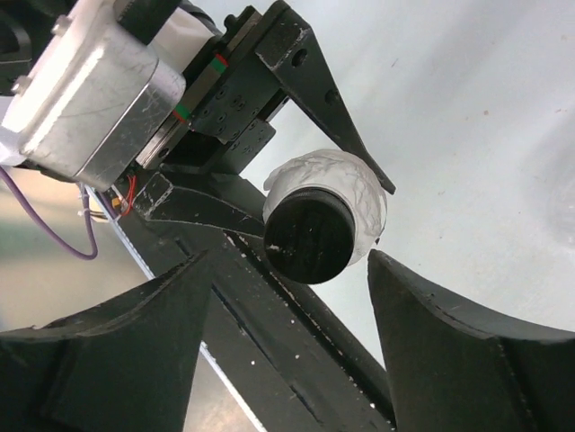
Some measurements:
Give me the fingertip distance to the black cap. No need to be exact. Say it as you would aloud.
four centimetres

